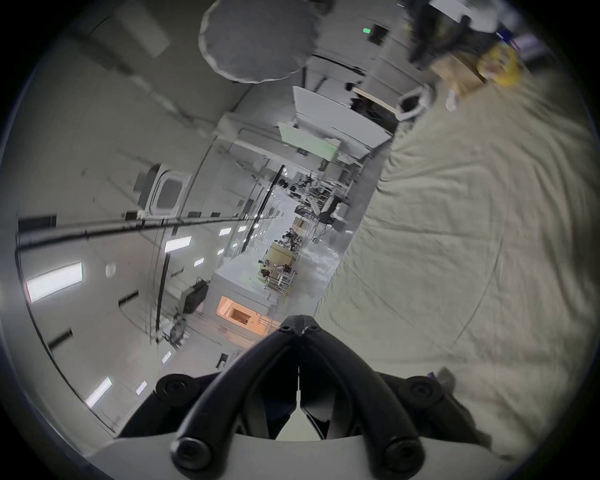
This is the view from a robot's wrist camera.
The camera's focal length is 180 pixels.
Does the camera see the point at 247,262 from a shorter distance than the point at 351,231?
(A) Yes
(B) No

B

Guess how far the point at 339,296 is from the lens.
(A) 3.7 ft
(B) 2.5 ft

B

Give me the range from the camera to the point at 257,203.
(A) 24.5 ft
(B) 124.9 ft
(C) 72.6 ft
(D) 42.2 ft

A

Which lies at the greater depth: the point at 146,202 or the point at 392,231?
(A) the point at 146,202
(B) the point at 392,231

A

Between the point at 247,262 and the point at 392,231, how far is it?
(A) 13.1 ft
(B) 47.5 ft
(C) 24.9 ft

C

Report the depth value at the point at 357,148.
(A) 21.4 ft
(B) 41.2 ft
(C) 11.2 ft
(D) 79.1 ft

C

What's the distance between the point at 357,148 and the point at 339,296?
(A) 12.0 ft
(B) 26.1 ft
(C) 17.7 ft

A

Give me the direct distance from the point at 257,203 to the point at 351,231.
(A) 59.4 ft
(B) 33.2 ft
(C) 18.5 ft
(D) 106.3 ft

C

